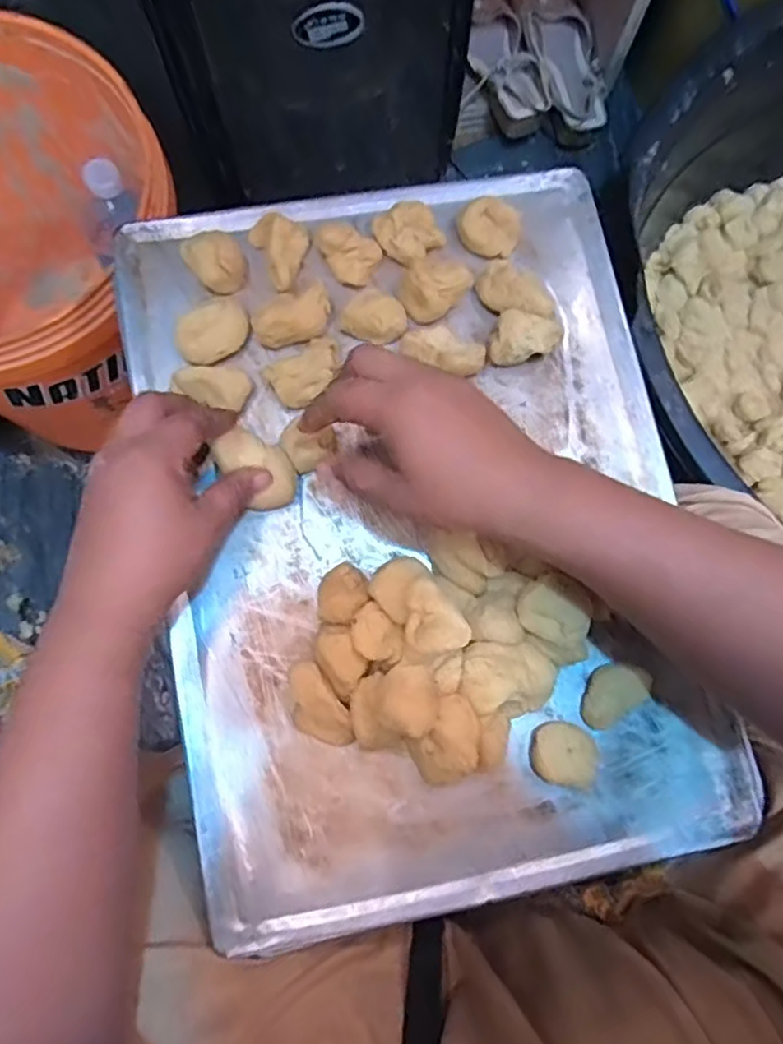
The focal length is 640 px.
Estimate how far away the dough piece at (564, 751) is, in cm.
38.1
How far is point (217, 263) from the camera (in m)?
0.396
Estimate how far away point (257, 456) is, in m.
0.377
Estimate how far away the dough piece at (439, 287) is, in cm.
41.7
